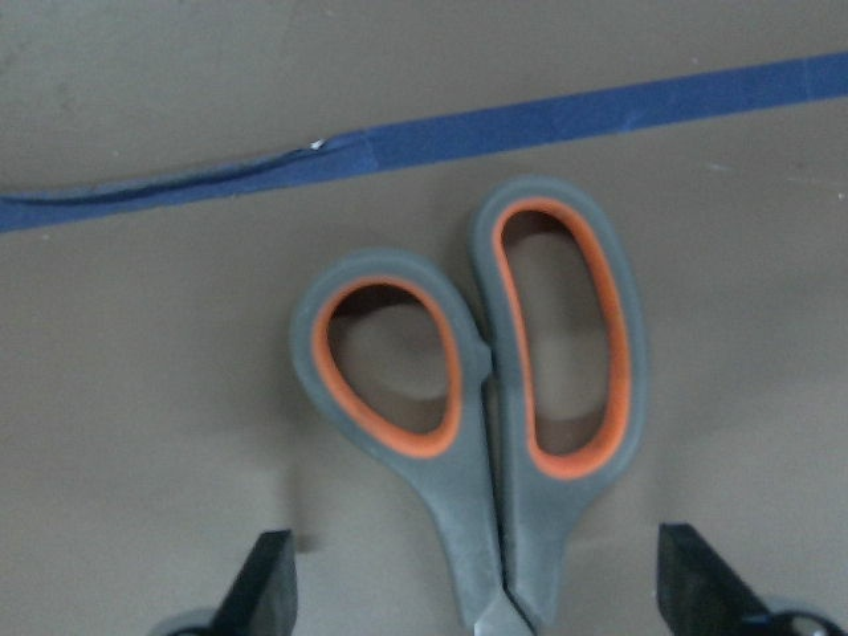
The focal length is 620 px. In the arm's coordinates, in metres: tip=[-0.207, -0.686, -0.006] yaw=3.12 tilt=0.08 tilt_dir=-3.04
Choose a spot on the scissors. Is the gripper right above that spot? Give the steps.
Scissors: pixel (505, 549)
Spot straight below the gripper: (472, 541)
Offset right in the image ≈ 0.006 m
Offset up in the image ≈ 0.005 m
Image right, in the arm's axes = (cos(yaw), sin(yaw)) = (cos(3.12), sin(3.12)) = (-1.000, 0.022)
Image up, in the arm's axes = (-sin(yaw), cos(yaw)) = (-0.022, -1.000)
Move = offset right × image right + offset up × image up = 0.006 × (-1.000, 0.022) + 0.005 × (-0.022, -1.000) = (-0.006, -0.005) m
Goal = tip + move = (-0.207, -0.686) + (-0.006, -0.005) = (-0.213, -0.691) m
Length of the move = √((-0.006)² + (-0.005)²) = 0.008 m
Lined up (within 0.02 m)? 0.008 < 0.02, so yes
